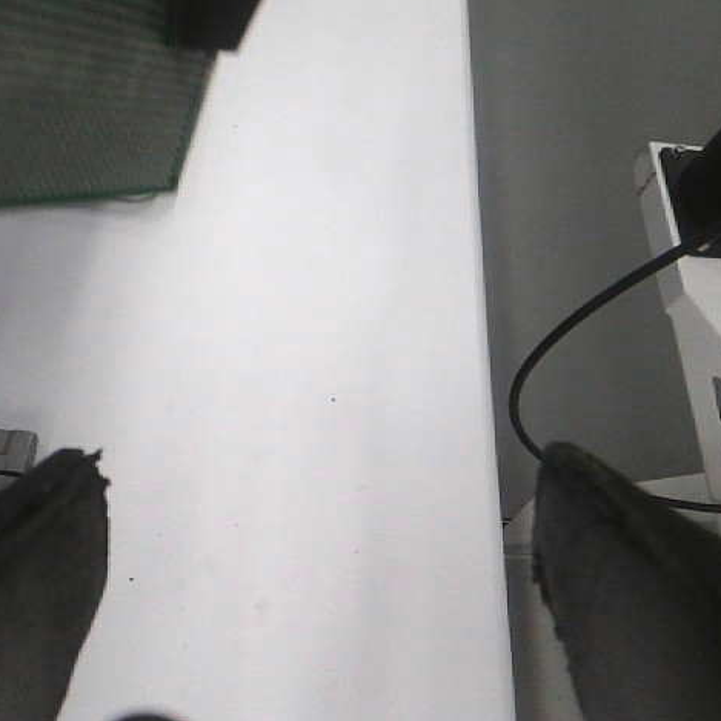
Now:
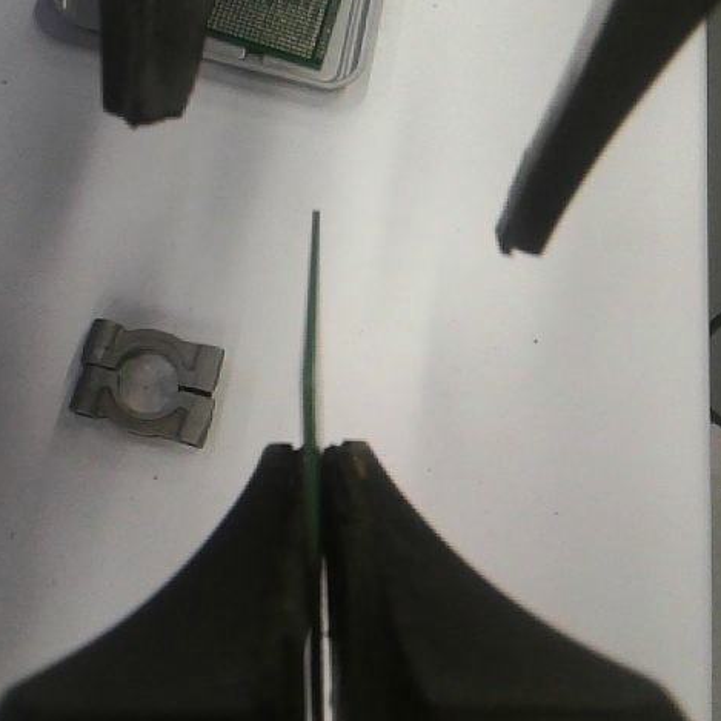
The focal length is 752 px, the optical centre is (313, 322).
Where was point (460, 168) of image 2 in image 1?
[262, 257]
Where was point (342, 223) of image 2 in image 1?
[154, 313]
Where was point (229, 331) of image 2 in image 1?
[46, 415]
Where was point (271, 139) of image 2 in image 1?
[88, 246]
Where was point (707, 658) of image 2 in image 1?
[509, 677]
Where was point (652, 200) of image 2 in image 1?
[435, 271]
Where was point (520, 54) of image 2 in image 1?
[312, 160]
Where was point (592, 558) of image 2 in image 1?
[394, 593]
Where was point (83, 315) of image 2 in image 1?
out of view
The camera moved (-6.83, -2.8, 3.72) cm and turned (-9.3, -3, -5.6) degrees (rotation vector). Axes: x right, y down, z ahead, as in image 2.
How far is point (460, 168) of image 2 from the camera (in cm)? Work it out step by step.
In image 1: (262, 257)
Lens distortion: small
Without the rotation = (262, 257) rotated by (9.3, 3, 5.6) degrees = (313, 129)
Shift in x = 313 - 460 = -147 px
Pixels from centre = 313 - 313 = 0 px
Depth = (focal length · move right - pixels from centre · move ahead) / shift = (752 · (-6.83) - 0 · 3.72) / (-147) = (-5136.16 - 0) / (-147) = -5136.16 / (-147) = 34.9 cm
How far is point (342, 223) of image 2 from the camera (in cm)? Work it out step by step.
In image 1: (154, 313)
Lens distortion: small
Without the rotation = (154, 313) rotated by (9.3, 3, 5.6) degrees = (200, 177)
Shift in x = 200 - 342 = -142 px
Pixels from centre = 200 - 313 = -113 px
Depth = (focal length · move right - pixels from centre · move ahead) / shift = (752 · (-6.83) - (-113) · 3.72) / (-142) = (-5136.16 - (-420.36)) / (-142) = -4715.8 / (-142) = 33.2 cm
